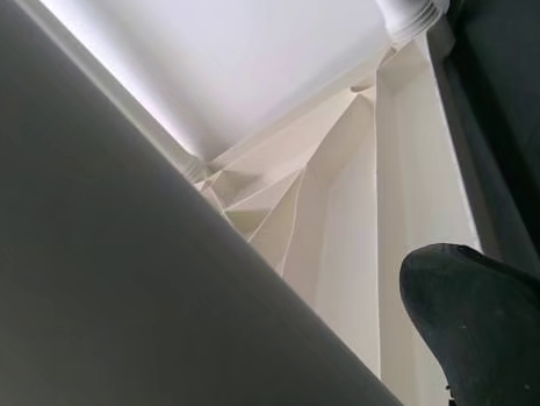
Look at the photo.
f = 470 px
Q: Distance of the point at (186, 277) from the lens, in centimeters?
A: 6 centimeters
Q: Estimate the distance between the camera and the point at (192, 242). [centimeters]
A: 6 centimeters
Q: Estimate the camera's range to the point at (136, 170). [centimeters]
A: 6 centimeters
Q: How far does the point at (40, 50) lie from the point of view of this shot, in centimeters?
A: 6 centimeters
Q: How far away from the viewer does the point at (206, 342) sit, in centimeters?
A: 6 centimeters
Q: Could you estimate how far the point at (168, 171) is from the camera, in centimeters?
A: 7 centimeters
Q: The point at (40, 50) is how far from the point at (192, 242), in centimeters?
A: 3 centimeters
